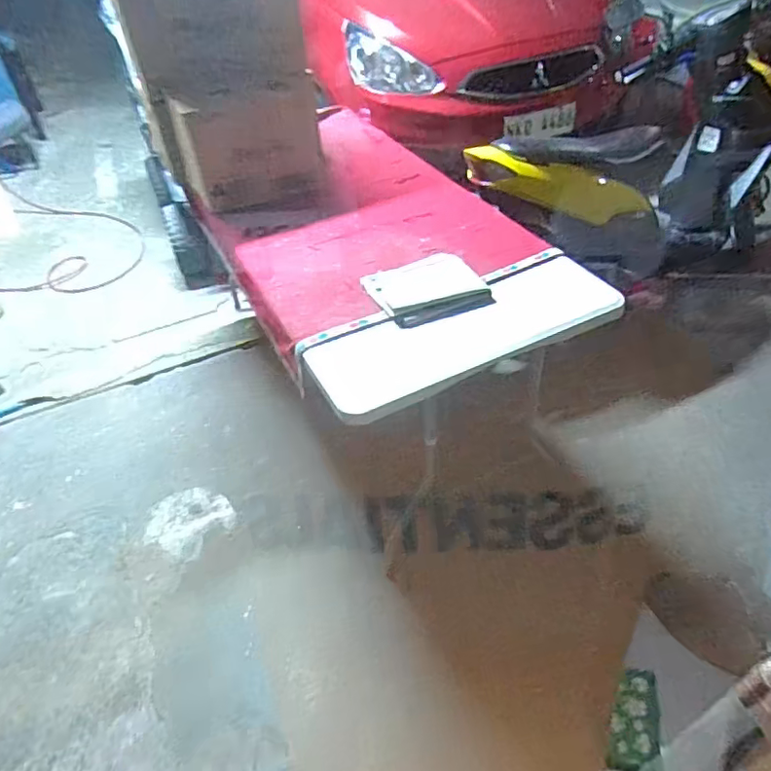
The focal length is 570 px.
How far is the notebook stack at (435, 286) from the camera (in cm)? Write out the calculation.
Edges: (377, 305), (479, 275)
Actual span ≈ 24.5 cm
Apparent span = √((479 - 377)² + (305 - 275)²) = 106 px
Depth = focal length × actual span / apparent span = 570 × 24.5 / 106 = 131.7 cm
